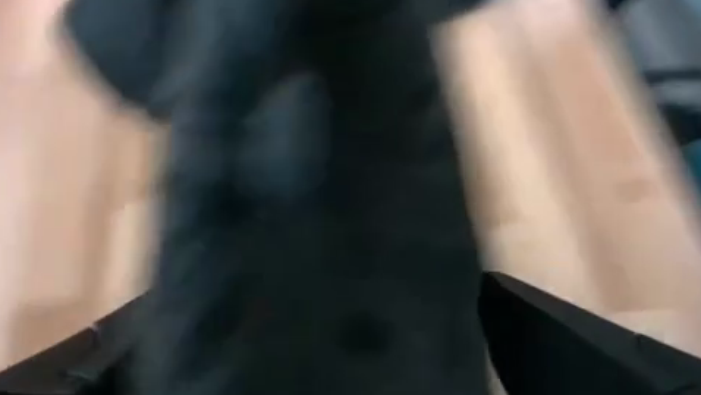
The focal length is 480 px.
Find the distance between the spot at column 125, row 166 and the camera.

246 mm

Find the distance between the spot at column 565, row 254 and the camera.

291 mm

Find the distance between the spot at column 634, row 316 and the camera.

282 mm

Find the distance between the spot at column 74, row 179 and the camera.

235 mm

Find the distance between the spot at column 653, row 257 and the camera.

307 mm

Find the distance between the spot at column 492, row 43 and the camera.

372 mm

